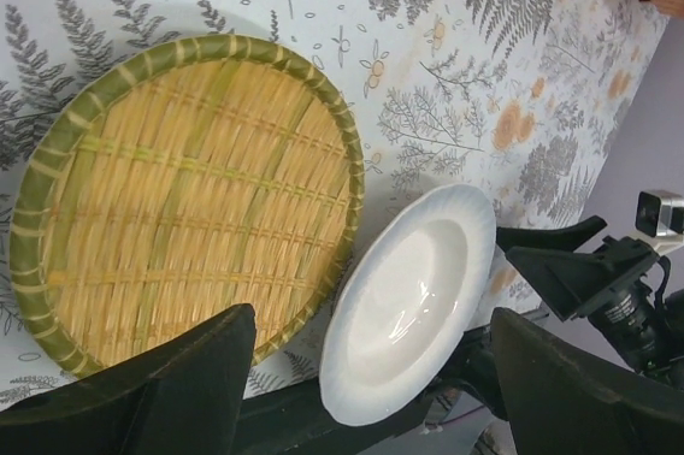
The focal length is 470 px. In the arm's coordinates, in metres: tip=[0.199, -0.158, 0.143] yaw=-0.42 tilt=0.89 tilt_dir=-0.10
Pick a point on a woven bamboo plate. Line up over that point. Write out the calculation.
Woven bamboo plate: at (194, 188)
Spot straight below the gripper: (174, 200)
Error right in the picture ≈ 0.010 m
Error up in the picture ≈ 0.001 m
Picture right, in the arm's axes = (cos(yaw), sin(yaw)) = (cos(-0.42), sin(-0.42)) = (0.913, -0.408)
Picture up, in the arm's axes = (-sin(yaw), cos(yaw)) = (0.408, 0.913)
Move = error right × picture right + error up × picture up = 0.010 × (0.913, -0.408) + 0.001 × (0.408, 0.913) = (0.010, -0.003) m
Target = tip + move = (0.199, -0.158) + (0.010, -0.003) = (0.209, -0.161) m
Distance to move = √(0.010² + (-0.003)²) = 0.010 m
Lined up already (within 0.02 m)? 0.010 < 0.02, so yes
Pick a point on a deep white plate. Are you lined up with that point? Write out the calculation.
Deep white plate: at (407, 302)
Spot straight below the gripper: (174, 200)
Error right in the picture ≈ 0.176 m
Error up in the picture ≈ -0.174 m
Picture right, in the arm's axes = (cos(yaw), sin(yaw)) = (cos(-0.42), sin(-0.42)) = (0.913, -0.408)
Picture up, in the arm's axes = (-sin(yaw), cos(yaw)) = (0.408, 0.913)
Move = error right × picture right + error up × picture up = 0.176 × (0.913, -0.408) + (-0.174) × (0.408, 0.913) = (0.090, -0.231) m
Target = tip + move = (0.199, -0.158) + (0.090, -0.231) = (0.289, -0.389) m
Distance to move = √(0.090² + (-0.231)²) = 0.248 m
Lined up (within 0.02 m)? 0.248 ≥ 0.02, so no
